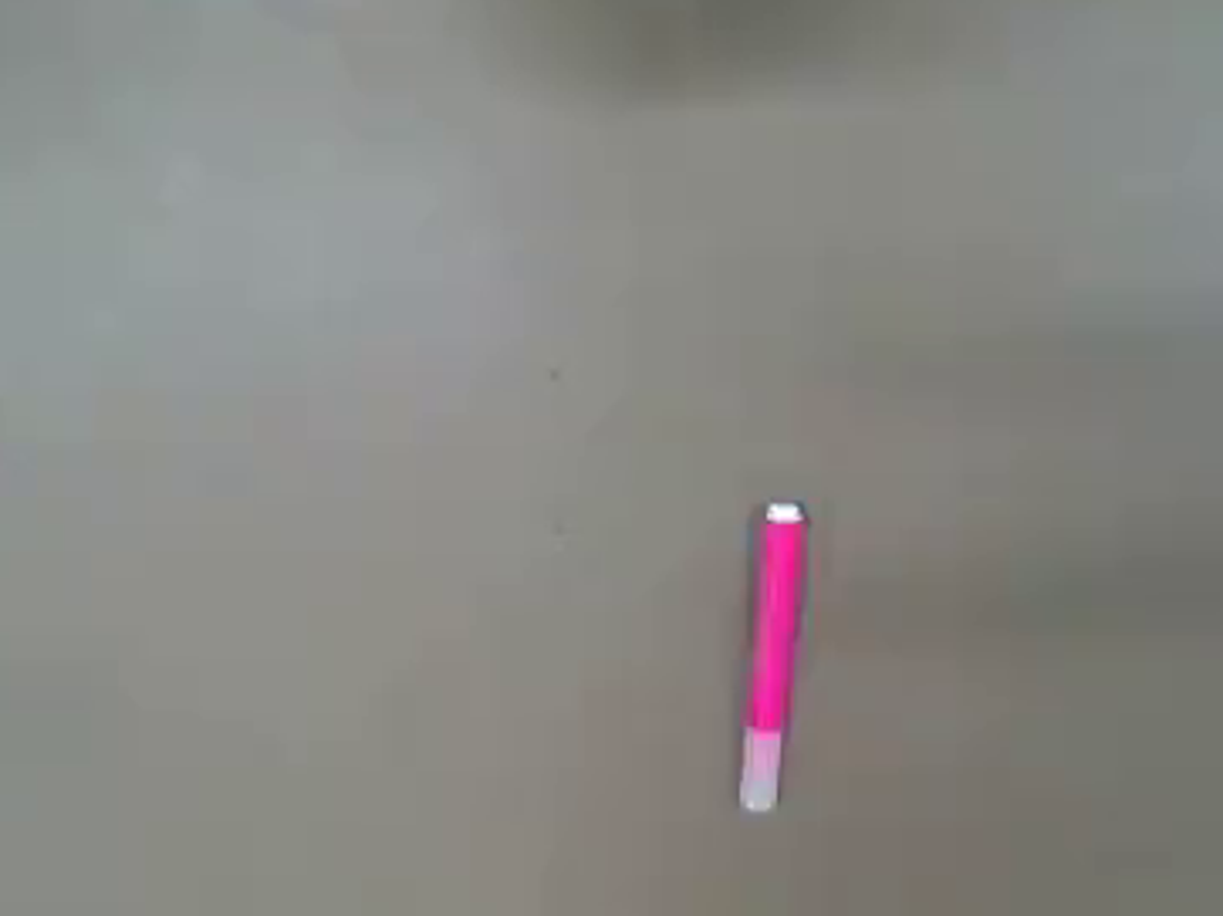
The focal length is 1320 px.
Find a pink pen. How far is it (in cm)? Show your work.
Pixel: (778, 599)
Edge pixels: (763, 813), (785, 506)
Apparent size = √((785 − 763)² + (813 − 506)²) = 308 px
Actual size ≈ 13.4 cm
Depth = focal length × actual size ÷ apparent size = 1320 × 13.4 ÷ 308 = 57.4 cm
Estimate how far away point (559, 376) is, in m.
0.540
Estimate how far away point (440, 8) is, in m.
0.512
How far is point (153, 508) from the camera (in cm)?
55.8
